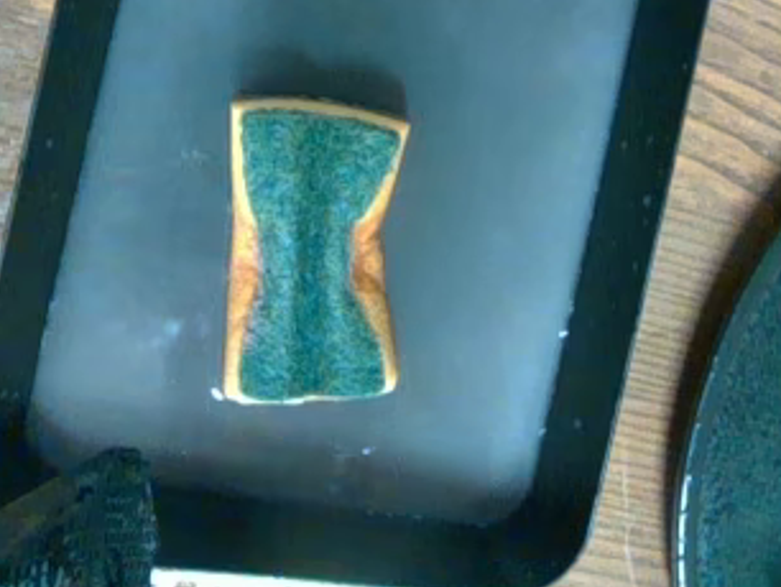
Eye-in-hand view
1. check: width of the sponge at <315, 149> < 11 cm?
Yes
